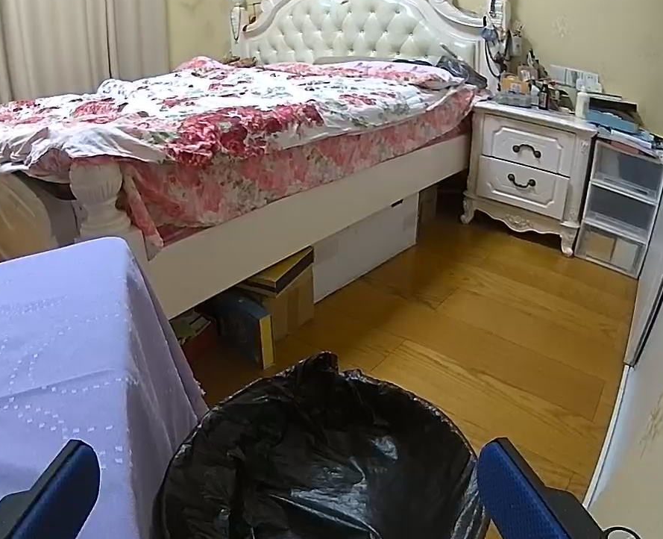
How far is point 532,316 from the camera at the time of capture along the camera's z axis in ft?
4.540

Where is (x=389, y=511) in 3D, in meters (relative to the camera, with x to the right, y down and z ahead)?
(0.058, 0.220, 0.380)

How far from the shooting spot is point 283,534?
39.0 cm

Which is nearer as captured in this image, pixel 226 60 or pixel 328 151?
pixel 328 151

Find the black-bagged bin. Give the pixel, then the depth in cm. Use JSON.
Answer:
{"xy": [318, 507], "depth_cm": 40.3}

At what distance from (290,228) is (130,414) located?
94.1 centimetres

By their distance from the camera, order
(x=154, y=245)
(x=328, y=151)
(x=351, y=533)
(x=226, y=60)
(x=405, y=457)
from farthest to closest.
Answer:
1. (x=226, y=60)
2. (x=328, y=151)
3. (x=154, y=245)
4. (x=405, y=457)
5. (x=351, y=533)

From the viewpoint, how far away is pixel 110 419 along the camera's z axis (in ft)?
0.763

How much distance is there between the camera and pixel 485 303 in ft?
4.772

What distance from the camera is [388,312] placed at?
1.398 metres

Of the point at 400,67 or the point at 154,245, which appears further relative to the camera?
the point at 400,67

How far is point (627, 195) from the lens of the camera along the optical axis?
1.570m

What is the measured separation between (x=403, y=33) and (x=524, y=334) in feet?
5.564

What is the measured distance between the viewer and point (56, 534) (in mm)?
72

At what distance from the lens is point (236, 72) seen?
6.924 ft

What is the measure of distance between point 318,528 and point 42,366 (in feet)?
0.950

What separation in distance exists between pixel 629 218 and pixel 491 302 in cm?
79.3

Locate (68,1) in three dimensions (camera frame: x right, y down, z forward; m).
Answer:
(-1.674, -1.849, 2.317)
